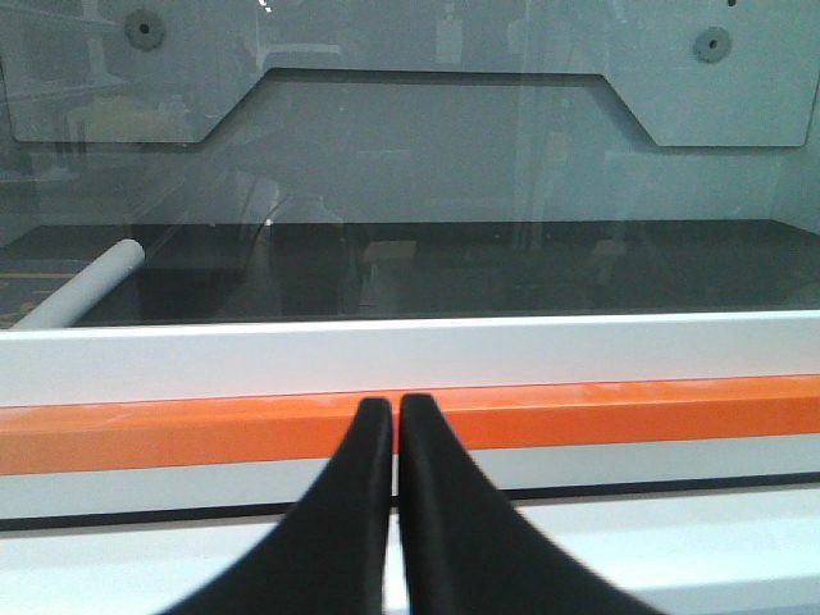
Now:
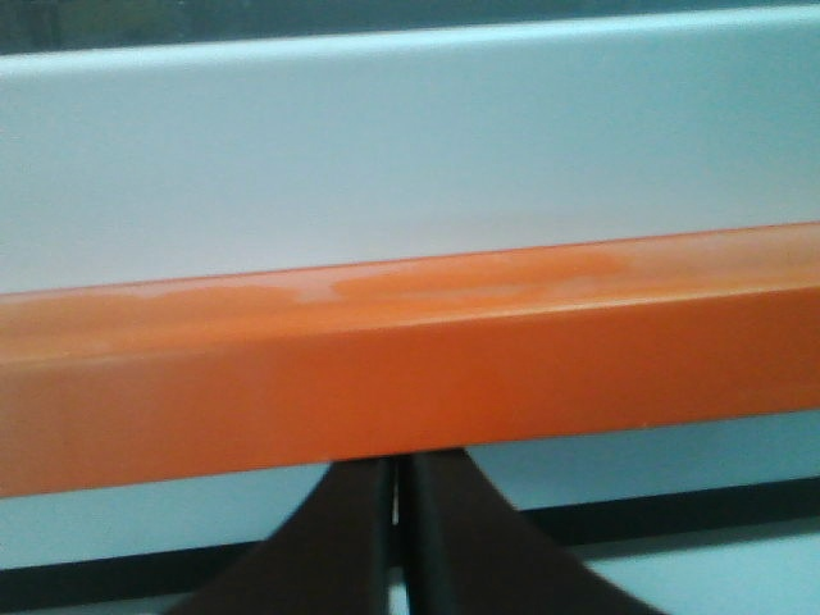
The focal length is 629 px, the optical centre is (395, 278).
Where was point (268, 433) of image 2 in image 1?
[325, 423]
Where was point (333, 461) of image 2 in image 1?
on the gripper
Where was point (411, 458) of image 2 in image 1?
on the gripper
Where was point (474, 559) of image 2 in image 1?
on the gripper
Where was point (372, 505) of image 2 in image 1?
on the gripper
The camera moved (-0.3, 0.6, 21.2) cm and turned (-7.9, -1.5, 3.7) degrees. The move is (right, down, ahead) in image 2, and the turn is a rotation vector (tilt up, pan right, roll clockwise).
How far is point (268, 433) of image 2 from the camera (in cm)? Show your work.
In image 1: (325, 423)
Lens distortion: small
Corrected for the turn = (325, 423) rotated by (7.9, 1.5, -3.7) degrees = (350, 337)
Disparity in y = 337 - 433 = -96 px
Pixels from centre = 337 - 278 = 59 px
Depth = (focal length * move down - pixels from centre * move ahead) / disparity = (629 * 0.6 - 59 * 21.2) / (-96) = (377.4 - 1250.8) / (-96) = -873.4 / (-96) = 9.1 cm
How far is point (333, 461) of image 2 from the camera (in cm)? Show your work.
In image 1: it moves with the camera, so can't triangulate
Depth: about 9.1 cm
